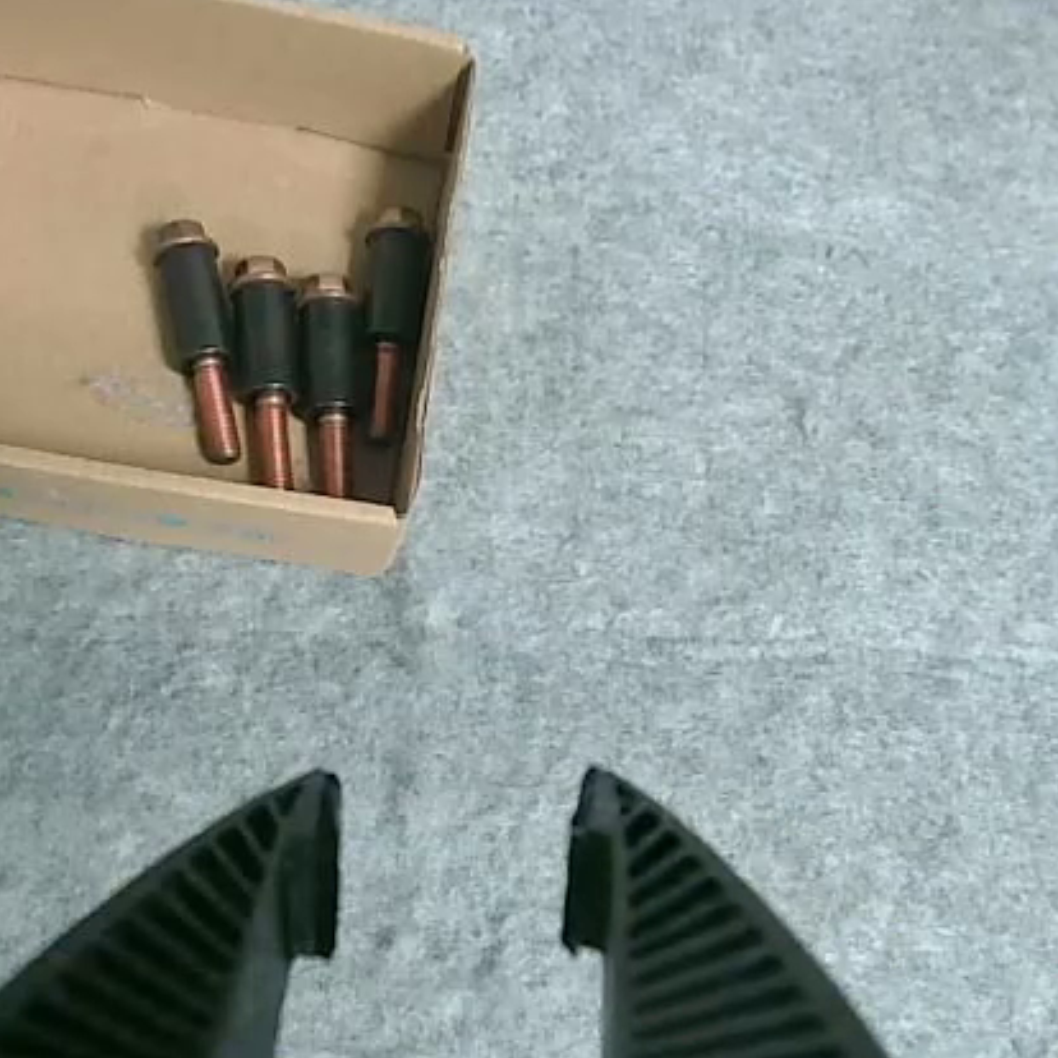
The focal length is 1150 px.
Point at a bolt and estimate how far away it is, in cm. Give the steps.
Position in the image: (187, 259)
Opposite edges: (180, 222), (224, 463)
Apparent span = √((224 - 180)² + (463 - 222)²) = 245 px
Real span ≈ 7.4 cm
Distance = focal length × real span / apparent span = 1150 × 7.4 / 245 = 34.7 cm
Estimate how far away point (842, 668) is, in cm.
34.9
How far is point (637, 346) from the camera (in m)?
0.372
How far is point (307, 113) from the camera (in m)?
0.370
